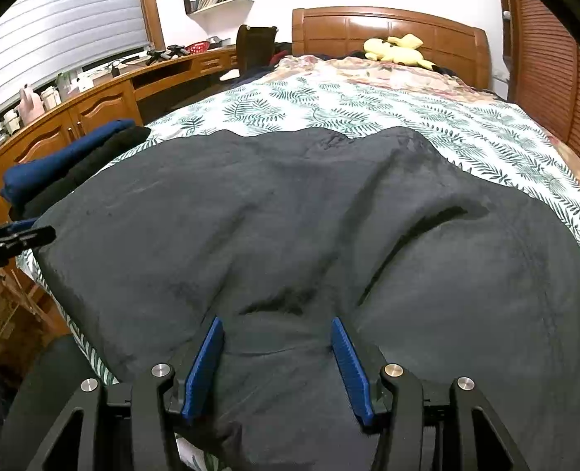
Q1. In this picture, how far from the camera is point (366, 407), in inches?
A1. Roughly 2.5 inches from the viewpoint.

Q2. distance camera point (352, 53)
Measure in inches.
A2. Roughly 46.8 inches.

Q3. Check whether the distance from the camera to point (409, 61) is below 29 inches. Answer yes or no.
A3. No

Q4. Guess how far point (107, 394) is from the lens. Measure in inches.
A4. Point (107, 394) sits about 2.3 inches away.

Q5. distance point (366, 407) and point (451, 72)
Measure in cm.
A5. 167.8 centimetres or so.

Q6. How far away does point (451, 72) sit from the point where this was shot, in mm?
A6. Roughly 1057 millimetres.

